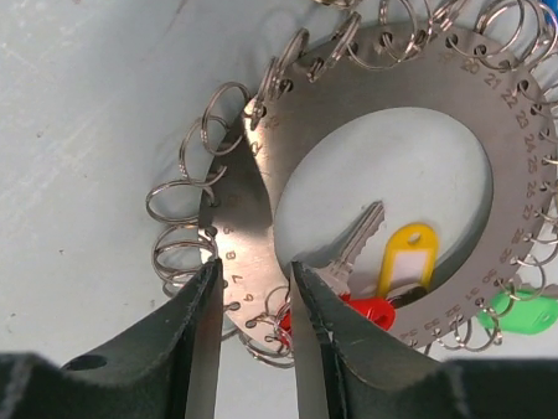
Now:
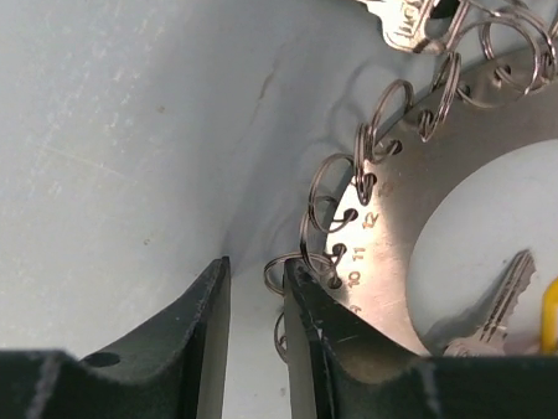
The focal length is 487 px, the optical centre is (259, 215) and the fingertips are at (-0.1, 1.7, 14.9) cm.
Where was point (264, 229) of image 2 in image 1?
[160, 141]
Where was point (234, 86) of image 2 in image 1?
out of view
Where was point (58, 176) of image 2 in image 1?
out of view
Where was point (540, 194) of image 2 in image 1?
[397, 153]
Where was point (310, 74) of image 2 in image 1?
[227, 1]
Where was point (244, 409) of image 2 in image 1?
[114, 317]
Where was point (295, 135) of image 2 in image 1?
[205, 55]
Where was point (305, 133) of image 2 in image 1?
[214, 55]
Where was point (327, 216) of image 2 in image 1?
[217, 137]
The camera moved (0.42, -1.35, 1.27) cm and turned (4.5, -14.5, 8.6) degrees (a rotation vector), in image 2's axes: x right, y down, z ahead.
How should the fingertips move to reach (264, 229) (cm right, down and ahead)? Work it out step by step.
Same point in image 1: (160, 141)
Lens distortion: small
Without the rotation = (160, 141) rotated by (-4.5, 14.5, -8.6) degrees = (278, 187)
Shift in y = 187 − 229 = -42 px
Pixels from centre = 187 − 215 = -28 px
Depth = (focal length × move down − pixels from centre × move ahead) ÷ shift = (487 × (-1.35) − (-28) × 1.27) ÷ (-42) = (-657.45 − (-35.56)) ÷ (-42) = -621.89 ÷ (-42) = 14.8 cm
Right of the camera = (x − centre x) × depth ÷ focal length = (264 − 259) × 14.8 ÷ 487 = 0.2 cm
Down from the camera = (y − centre y) × depth ÷ focal length = (229 − 215) × 14.8 ÷ 487 = 0.4 cm
Offset = (right, down, depth) − fingertips = (0.2, 0.4, 14.8) − (-0.1, 1.7, 14.9) = (0.3, -1.3, -0.1) cm
Is that point where the fingertips would close? maybe
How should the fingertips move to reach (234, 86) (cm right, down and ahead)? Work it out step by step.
Same point in image 1: out of view, so can't triangulate
Depth ≈ 13.0 cm
Right of the camera = (x − centre x) × depth ÷ focal length = (234 − 259) × 13.0 ÷ 487 = -0.7 cm
Down from the camera = (y − centre y) × depth ÷ focal length = (86 − 215) × 13.0 ÷ 487 = -3.4 cm
Offset = (right, down, depth) − fingertips = (-0.7, -3.4, 13.0) − (-0.1, 1.7, 14.9) = (-0.6, -5.1, -1.9) cm
Is that point where the fingertips would close? no
